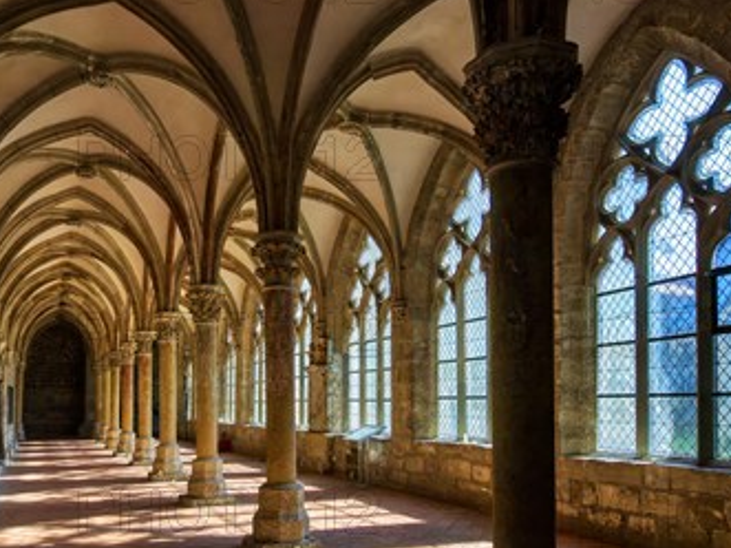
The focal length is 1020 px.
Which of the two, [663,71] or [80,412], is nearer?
[663,71]

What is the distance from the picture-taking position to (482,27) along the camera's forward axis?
545cm

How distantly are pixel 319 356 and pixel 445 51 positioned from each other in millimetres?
8957

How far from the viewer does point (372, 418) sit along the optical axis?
17811 millimetres

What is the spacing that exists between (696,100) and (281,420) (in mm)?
4943

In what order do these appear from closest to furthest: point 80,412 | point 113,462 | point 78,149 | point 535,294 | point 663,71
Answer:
point 535,294 < point 663,71 < point 78,149 < point 113,462 < point 80,412

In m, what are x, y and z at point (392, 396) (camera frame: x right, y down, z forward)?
(0.39, 1.87, 15.83)

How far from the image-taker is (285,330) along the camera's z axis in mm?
9703

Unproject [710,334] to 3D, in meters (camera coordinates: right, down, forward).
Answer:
(3.09, 0.54, 9.45)

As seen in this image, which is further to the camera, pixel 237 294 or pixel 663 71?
pixel 237 294

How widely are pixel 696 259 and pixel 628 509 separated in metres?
2.49

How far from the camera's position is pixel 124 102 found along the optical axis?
41.7 ft

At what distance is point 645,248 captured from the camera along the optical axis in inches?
413

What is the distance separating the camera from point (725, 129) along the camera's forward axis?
372 inches

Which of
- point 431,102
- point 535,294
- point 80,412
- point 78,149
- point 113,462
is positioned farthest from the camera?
point 80,412

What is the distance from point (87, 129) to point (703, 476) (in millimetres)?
8881

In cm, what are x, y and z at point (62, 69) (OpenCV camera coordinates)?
(-355, -239, 1162)

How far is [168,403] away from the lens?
17.4 m

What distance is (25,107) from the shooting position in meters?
11.9

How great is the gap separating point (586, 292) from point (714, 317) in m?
2.02

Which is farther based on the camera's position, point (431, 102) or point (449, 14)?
point (431, 102)

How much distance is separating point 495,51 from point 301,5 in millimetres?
4119

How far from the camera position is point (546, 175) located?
532cm
